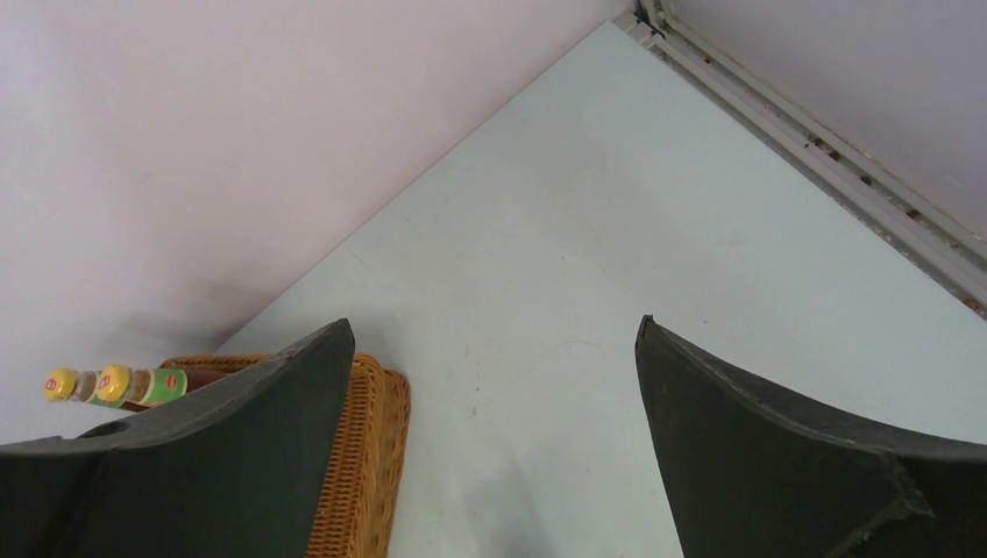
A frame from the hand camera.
(1) The distance from the gripper fingertips to the wicker tray at 354,516 is what? In mm, please.
Solution: 377 millimetres
